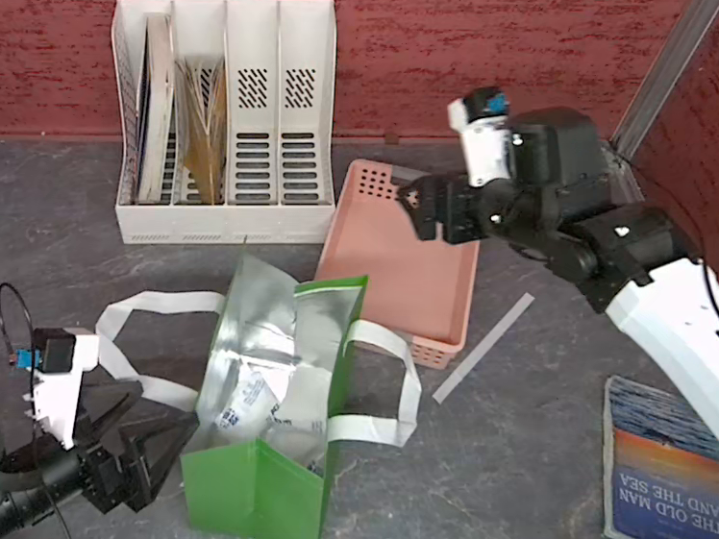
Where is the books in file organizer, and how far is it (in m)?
(170, 91), 0.956 m
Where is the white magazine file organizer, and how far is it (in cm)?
(230, 134), 122.1 cm
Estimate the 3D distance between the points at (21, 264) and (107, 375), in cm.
44.4
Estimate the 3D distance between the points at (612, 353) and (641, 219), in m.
0.532
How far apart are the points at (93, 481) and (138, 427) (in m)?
0.057
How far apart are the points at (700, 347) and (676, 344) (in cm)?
1.7
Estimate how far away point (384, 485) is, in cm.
86.1
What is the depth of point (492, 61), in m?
1.144
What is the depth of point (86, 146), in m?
1.224
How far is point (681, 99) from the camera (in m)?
1.120
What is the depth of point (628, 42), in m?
1.112
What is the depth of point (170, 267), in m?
1.062
